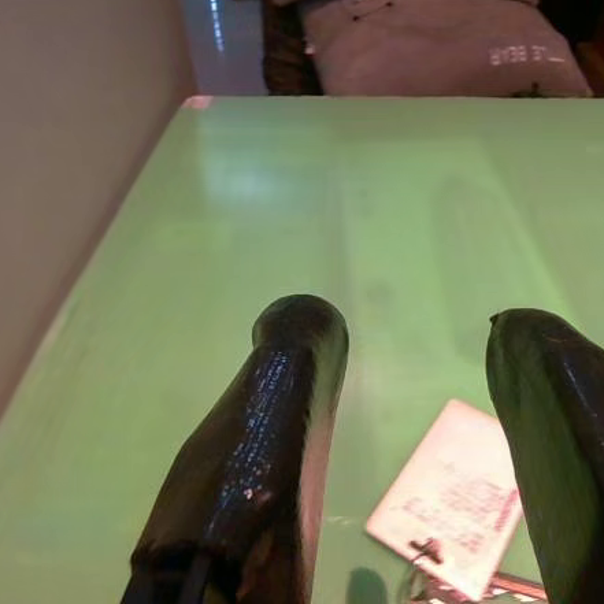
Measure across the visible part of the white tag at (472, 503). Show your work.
Actual size ≈ 5.4 cm
Opposite edges: (408, 460), (514, 532)
Apparent size = sqrt((514 - 408)^2 + (532 - 460)^2) = 128 px
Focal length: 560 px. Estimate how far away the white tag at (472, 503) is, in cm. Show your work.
Depth = focal length * actual size / apparent size = 560 * 5.4 / 128 = 23.6 cm
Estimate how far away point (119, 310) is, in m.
0.342
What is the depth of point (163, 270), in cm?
37.1
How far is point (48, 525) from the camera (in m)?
0.242
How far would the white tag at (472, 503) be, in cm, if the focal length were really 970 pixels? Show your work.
Depth = focal length * actual size / apparent size = 970 * 5.4 / 128 = 40.9 cm
